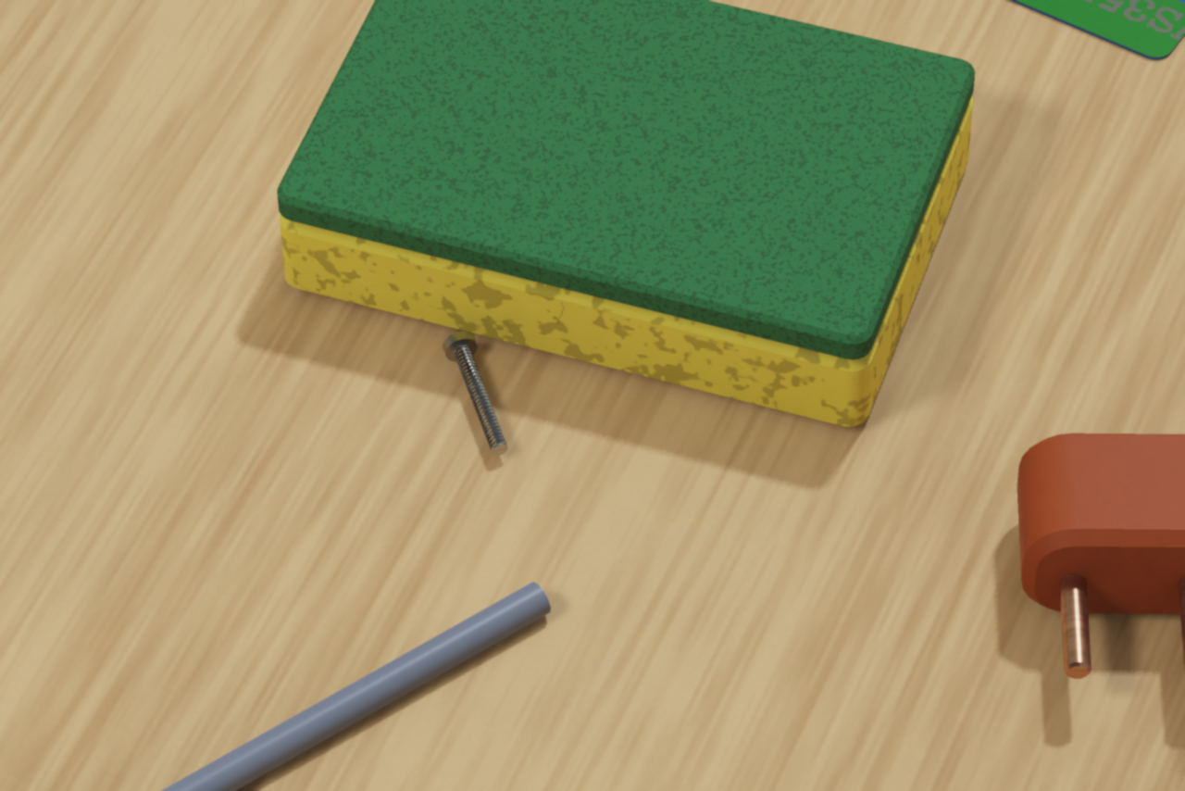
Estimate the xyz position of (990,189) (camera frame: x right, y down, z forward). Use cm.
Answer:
(7.0, -3.6, 80.7)

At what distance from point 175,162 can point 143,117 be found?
0.013 meters

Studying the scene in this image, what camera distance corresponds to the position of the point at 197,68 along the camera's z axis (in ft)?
2.719

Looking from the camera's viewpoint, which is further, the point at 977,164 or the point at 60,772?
the point at 977,164

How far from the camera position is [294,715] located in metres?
0.730

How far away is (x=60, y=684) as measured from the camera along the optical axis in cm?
74.1

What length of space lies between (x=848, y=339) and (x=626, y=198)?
4.8 cm

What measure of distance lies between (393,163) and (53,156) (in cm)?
7.1

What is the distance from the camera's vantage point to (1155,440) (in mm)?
742

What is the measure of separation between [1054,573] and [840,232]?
72 mm

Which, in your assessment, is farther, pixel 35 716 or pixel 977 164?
pixel 977 164

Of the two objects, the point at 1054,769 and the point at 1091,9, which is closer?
the point at 1054,769

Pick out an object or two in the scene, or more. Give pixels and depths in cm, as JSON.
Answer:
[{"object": "sponge", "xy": [636, 188], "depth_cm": 77.5}]

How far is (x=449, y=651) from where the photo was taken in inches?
29.03

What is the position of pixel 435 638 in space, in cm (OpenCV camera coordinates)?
(-2.5, 3.9, 73.9)

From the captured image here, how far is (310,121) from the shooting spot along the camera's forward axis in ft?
2.690

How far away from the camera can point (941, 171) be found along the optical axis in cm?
78.4

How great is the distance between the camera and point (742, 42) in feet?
2.616
